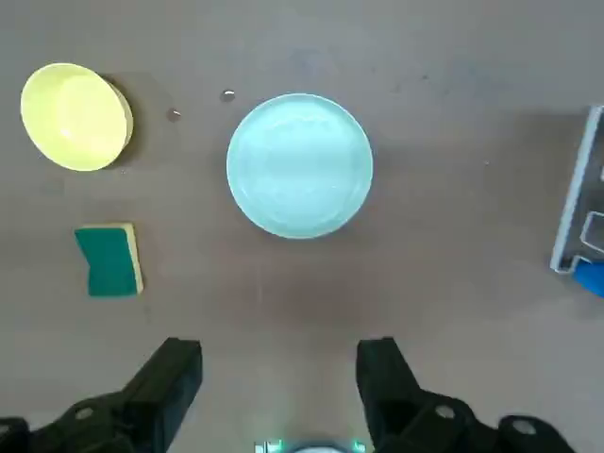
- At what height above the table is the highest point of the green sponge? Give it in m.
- Around 0.028 m
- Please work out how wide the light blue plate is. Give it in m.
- Around 0.183 m
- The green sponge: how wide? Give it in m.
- Around 0.065 m
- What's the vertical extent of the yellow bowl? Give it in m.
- Around 0.044 m
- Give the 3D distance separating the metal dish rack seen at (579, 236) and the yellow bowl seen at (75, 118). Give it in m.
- Around 0.683 m
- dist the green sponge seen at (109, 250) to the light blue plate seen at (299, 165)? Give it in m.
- Around 0.280 m
